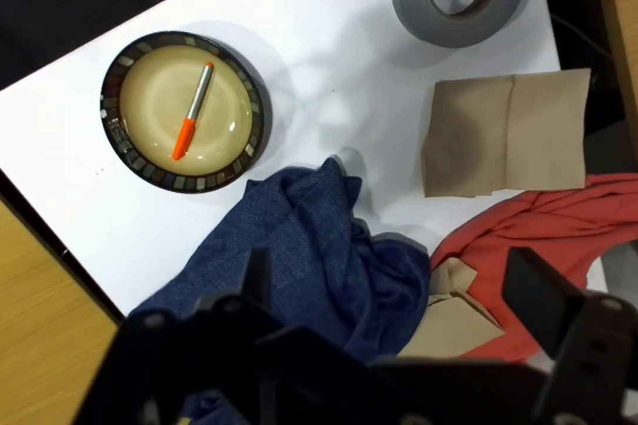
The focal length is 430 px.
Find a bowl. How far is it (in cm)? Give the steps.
Location: (150, 101)
Edge pixels: (125, 48), (239, 176)
Size in the image = √((239 - 125)² + (176 - 48)²) = 171 px
Actual size ≈ 20.5 cm
Distance = focal length · actual size / size in the image = 430 · 20.5 / 171 = 51.5 cm
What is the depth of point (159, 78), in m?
0.56
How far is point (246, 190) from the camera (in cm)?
63.7
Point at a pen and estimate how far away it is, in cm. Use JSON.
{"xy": [192, 113], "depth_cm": 57.6}
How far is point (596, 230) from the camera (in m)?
0.65
